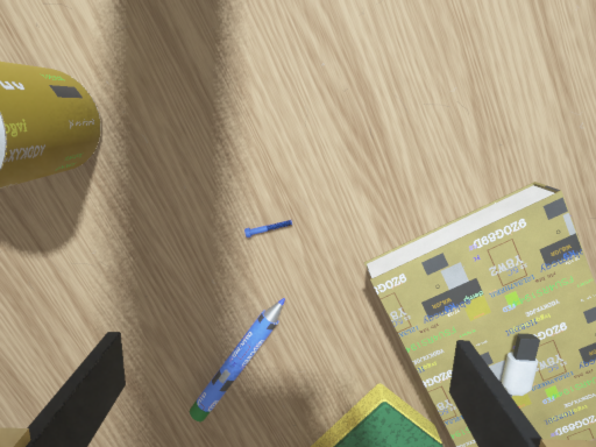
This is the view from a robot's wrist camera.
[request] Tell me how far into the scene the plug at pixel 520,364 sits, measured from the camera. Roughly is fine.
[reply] 12 in.
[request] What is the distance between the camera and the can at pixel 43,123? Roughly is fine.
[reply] 9 in.
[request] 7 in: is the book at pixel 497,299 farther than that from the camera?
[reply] Yes.
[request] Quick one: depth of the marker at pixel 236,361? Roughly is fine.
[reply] 14 in.
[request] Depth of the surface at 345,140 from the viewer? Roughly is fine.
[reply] 12 in.
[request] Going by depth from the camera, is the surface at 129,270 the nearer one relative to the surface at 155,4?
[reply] No.
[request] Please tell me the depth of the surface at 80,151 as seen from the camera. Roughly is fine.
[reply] 11 in.
